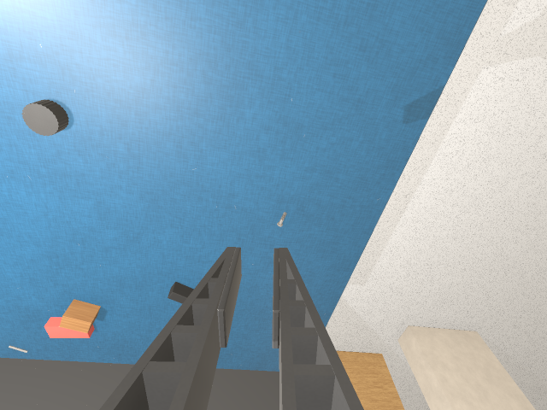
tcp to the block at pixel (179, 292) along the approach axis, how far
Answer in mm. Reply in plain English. Along the tool axis, the block at pixel (179, 292) sits beyond the tool tip by 276 millimetres.
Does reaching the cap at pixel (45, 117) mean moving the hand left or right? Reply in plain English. To reach the cap at pixel (45, 117), the hand has to go left.
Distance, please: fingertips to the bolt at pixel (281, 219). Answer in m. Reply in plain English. From the fingertips, the distance to the bolt at pixel (281, 219) comes to 0.287 metres.
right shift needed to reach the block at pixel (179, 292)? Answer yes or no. no
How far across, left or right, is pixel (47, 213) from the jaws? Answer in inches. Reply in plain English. Laterally, pixel (47, 213) lies away from the gripper tips by 12.4 inches to the left.
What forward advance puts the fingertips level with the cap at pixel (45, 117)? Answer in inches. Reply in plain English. Counting only the direction the gripper points, the cap at pixel (45, 117) is ahead of the jaw tips by 8.0 inches.
